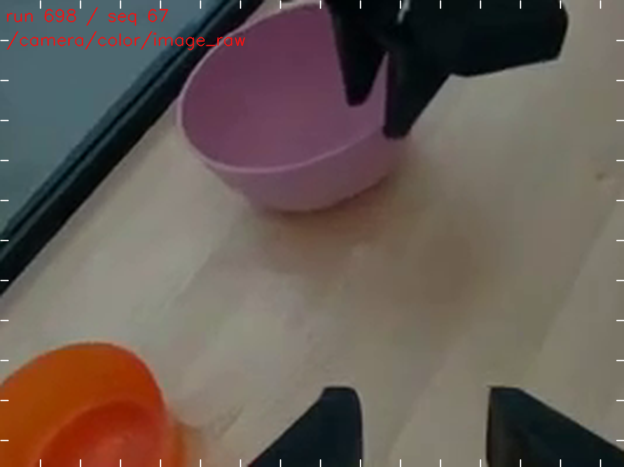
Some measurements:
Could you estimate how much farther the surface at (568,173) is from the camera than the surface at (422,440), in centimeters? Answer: approx. 8 cm
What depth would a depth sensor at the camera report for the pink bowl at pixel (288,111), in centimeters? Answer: approx. 51 cm
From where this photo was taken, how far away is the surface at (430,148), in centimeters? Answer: approx. 49 cm
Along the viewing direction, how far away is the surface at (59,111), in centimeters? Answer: approx. 201 cm
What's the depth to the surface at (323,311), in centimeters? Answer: approx. 44 cm
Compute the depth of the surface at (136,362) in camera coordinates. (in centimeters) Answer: approx. 41 cm
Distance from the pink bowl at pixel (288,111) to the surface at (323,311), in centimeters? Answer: approx. 15 cm
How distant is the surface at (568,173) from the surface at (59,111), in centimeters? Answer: approx. 178 cm
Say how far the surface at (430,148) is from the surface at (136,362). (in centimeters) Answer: approx. 23 cm
